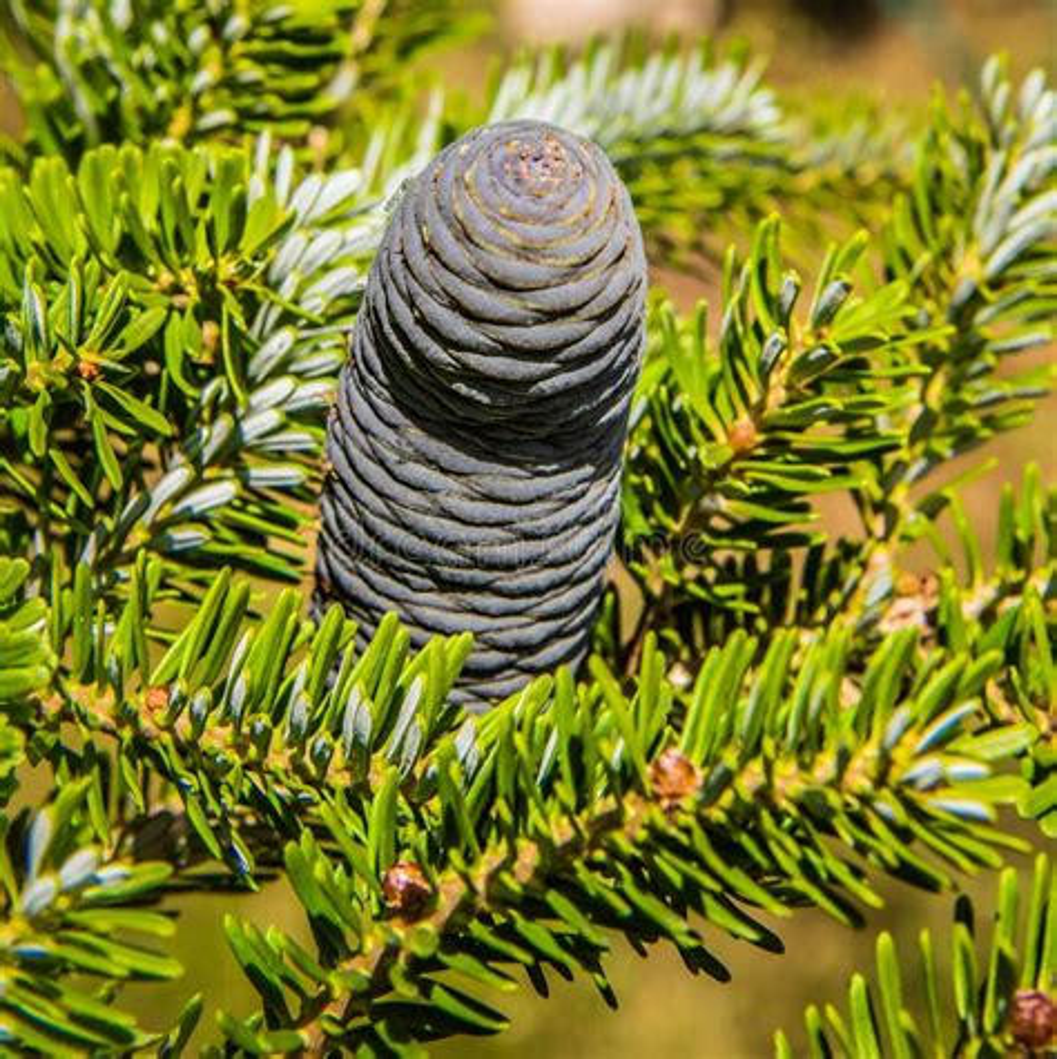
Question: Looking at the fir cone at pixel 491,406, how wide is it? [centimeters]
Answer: 3

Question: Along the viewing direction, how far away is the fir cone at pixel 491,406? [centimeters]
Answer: 25

